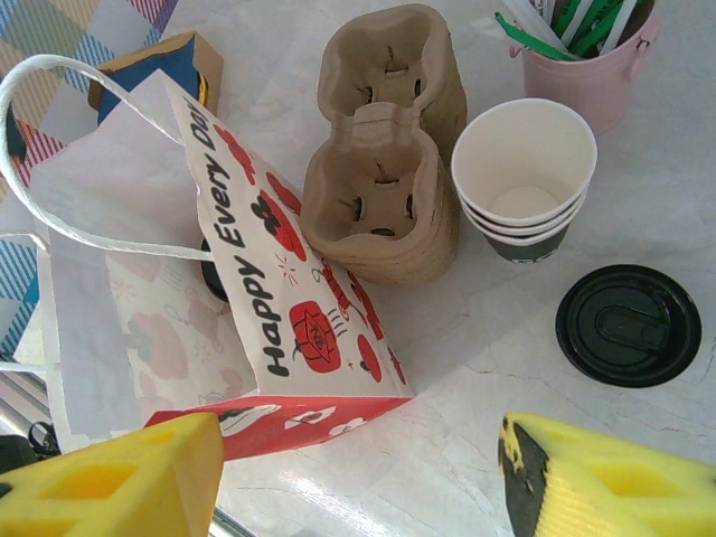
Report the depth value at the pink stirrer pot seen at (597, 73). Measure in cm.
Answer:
Estimated at 32.7cm.
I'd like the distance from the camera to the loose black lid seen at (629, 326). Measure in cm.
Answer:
33.2cm or so.
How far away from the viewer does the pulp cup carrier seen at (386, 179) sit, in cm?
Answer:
Roughly 36.9cm.
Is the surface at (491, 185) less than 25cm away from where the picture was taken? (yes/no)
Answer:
no
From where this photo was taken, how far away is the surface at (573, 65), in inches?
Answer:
Estimated at 12.6in.
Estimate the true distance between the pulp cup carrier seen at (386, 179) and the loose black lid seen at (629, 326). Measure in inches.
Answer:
8.7in or so.
